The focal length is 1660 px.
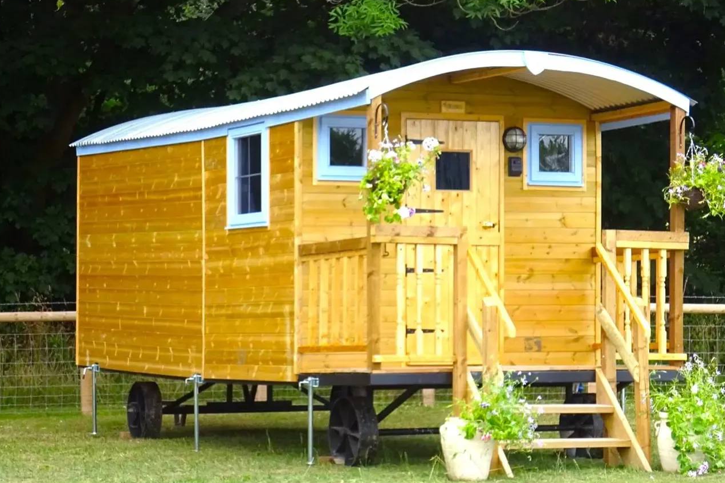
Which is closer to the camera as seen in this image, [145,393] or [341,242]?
[341,242]

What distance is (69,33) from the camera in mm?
20711

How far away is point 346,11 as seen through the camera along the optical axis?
18.6 meters

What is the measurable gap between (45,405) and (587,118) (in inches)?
308

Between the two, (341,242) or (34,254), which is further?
(34,254)

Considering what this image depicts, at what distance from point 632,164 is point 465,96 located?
8.68 metres

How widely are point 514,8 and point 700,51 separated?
343 centimetres

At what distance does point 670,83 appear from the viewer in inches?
857

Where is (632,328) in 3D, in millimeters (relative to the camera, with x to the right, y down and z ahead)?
(1902, 611, 11612)

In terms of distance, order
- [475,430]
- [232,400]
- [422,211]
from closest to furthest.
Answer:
1. [475,430]
2. [422,211]
3. [232,400]

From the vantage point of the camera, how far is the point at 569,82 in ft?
41.7

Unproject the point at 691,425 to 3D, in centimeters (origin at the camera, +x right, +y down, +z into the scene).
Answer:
(215, 120, 1076)

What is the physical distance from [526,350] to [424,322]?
109 cm

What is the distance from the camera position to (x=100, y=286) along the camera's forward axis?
15.7m

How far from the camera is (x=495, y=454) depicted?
10913 mm

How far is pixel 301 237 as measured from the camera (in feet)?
39.8

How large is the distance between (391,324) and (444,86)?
6.37 ft

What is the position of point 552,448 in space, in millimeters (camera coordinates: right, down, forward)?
(1293, 1414, 11265)

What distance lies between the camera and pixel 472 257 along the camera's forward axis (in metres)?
12.0

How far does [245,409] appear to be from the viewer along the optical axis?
14.7 m

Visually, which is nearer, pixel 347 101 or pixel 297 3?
pixel 347 101

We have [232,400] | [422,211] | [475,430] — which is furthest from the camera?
[232,400]

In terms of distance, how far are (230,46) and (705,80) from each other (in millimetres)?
6588
